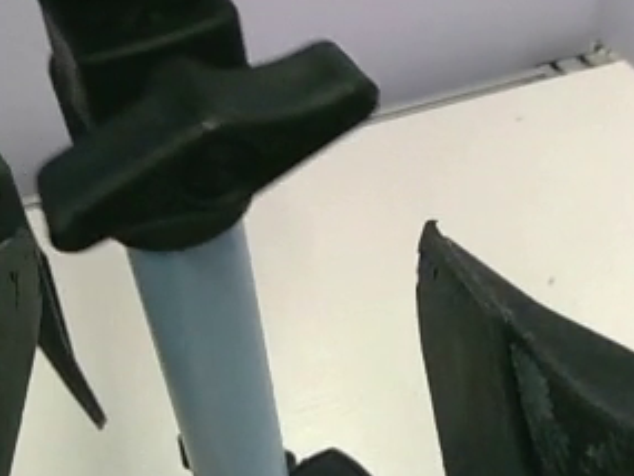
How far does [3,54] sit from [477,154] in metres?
0.406

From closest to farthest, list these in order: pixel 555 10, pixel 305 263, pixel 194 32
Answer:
pixel 194 32, pixel 305 263, pixel 555 10

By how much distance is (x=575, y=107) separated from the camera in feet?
2.567

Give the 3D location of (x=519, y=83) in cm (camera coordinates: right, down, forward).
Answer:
(19.3, -14.9, 83.8)

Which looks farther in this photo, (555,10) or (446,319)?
(555,10)

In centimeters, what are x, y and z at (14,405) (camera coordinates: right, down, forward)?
(-4.6, 2.6, 13.4)

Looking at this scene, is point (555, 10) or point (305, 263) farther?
point (555, 10)

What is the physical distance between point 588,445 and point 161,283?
70mm

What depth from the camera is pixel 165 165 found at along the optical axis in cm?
9.2

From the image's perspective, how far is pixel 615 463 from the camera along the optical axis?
7.1cm

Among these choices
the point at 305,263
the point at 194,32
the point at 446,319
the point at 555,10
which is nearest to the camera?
the point at 194,32

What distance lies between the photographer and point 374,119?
2.655ft

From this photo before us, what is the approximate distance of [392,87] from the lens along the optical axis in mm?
847

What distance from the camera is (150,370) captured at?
60.8 cm

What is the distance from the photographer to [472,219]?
69.1 centimetres

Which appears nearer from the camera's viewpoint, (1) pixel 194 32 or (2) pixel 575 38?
(1) pixel 194 32

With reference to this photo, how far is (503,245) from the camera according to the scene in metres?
0.669

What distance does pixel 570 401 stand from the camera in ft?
0.277

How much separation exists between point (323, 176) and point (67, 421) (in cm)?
28.8

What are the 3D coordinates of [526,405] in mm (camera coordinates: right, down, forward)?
(21, 17, 93)

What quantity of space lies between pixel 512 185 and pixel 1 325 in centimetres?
62.6

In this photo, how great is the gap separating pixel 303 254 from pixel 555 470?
0.590 metres

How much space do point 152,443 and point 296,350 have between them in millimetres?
115
